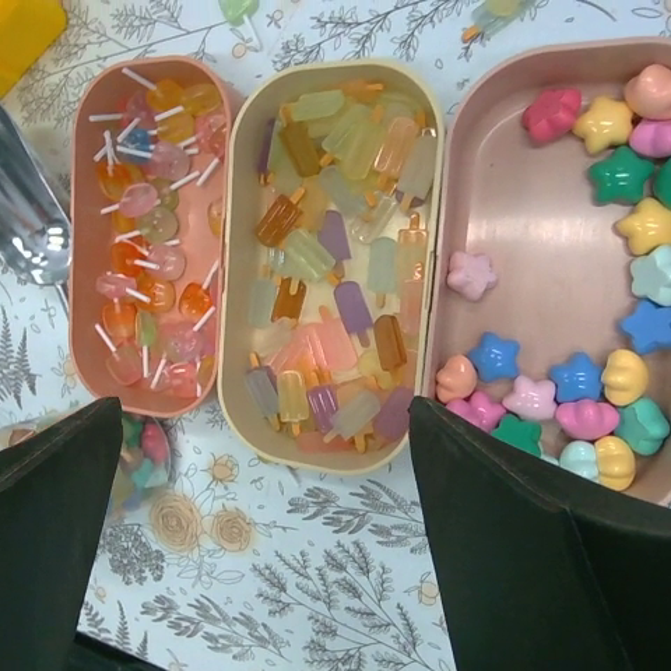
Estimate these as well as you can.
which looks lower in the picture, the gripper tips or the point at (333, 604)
In the picture, the point at (333, 604) appears lower than the gripper tips.
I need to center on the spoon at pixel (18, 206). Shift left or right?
That's left.
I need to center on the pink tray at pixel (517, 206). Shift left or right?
That's right.
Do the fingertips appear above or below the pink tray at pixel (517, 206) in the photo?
The fingertips appear below the pink tray at pixel (517, 206) in the photo.
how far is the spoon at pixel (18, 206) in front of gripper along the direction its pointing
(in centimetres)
Estimated 20.4 centimetres.
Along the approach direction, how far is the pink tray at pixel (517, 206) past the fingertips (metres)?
Around 0.133 metres to go.
